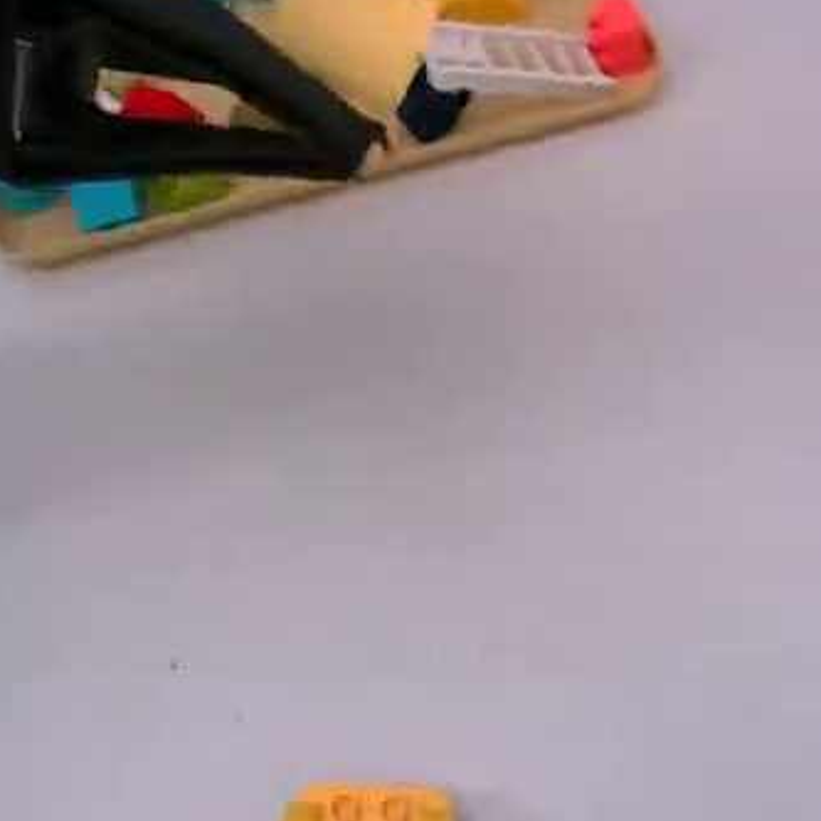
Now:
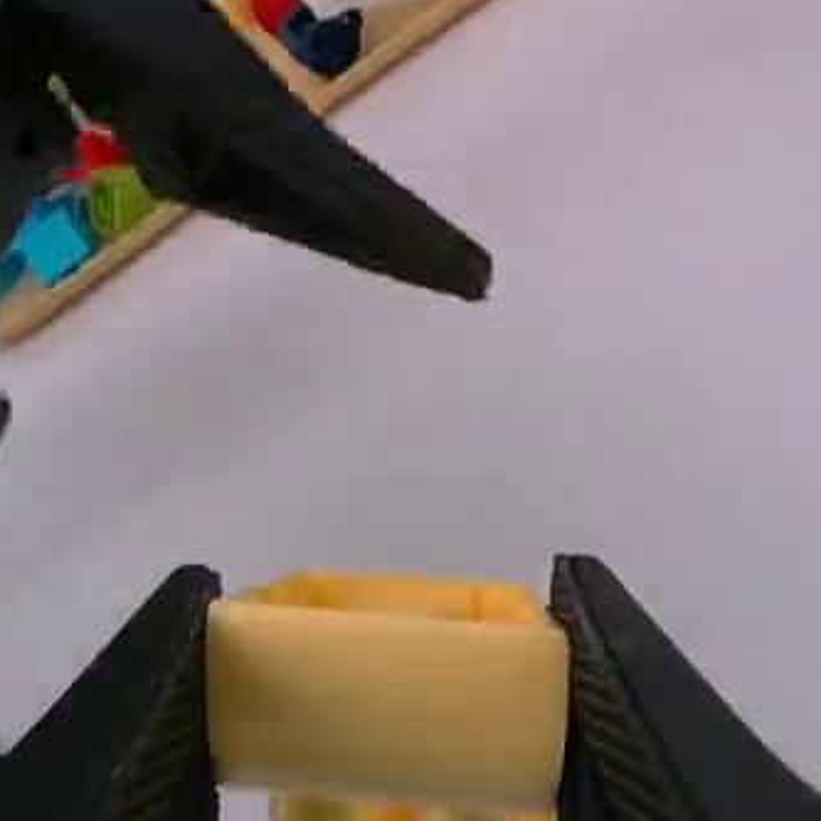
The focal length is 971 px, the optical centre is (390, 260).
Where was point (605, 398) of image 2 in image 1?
[595, 572]
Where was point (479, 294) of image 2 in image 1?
moved
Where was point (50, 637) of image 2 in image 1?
[10, 589]
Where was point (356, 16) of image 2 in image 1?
[466, 95]
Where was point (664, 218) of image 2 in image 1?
[694, 422]
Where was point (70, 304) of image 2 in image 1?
[103, 252]
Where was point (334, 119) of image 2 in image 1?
[411, 178]
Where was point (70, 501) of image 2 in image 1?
[59, 459]
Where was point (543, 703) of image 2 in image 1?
moved
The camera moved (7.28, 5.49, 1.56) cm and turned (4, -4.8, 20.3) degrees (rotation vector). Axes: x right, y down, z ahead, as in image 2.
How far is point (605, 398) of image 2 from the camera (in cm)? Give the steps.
Match in image 1: (595, 572)
Lens distortion: small
Without the rotation = (595, 572) rotated by (-4, 4.8, -20.3) degrees = (799, 546)
Shift in x = 799 - 605 = 194 px
Pixels from centre = 799 - 390 = 409 px
Depth = (focal length × move right - pixels from centre × move ahead) / shift = (971 × 7.28 - 409 × 1.56) / 194 = (7068.88 - 638.04) / 194 = 6430.84 / 194 = 33.1 cm
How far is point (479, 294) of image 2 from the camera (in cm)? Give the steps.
Match in image 1: it moved, so can't triangulate
Depth by eye ≈ 15.7 cm
